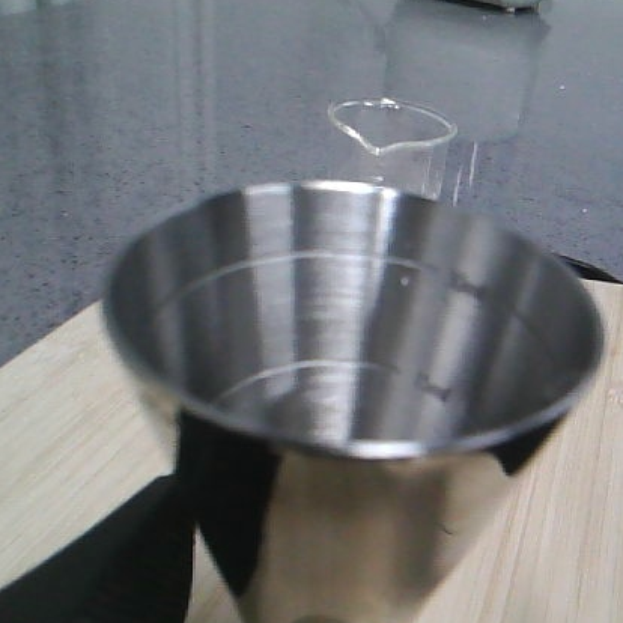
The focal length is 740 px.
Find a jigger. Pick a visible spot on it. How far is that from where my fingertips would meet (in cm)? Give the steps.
Where the fingertips would meet: pixel (419, 532), depth ≈ 11.6 cm
Jigger: pixel (358, 352), depth ≈ 10.4 cm
Ahead = object depth - fingertip depth = 10.4 - 11.6 = -1.2 cm
Right of the fingertips ≈ -0.8 cm
Down from the fingertips ≈ -2.9 cm
Total distance = √(ahead² + right² + down²) = √((-1.2)² + (-0.8)² + (-2.9)²) = 3.2 cm
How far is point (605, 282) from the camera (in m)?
0.347
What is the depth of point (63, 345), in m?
0.240
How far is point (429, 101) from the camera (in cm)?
58.5
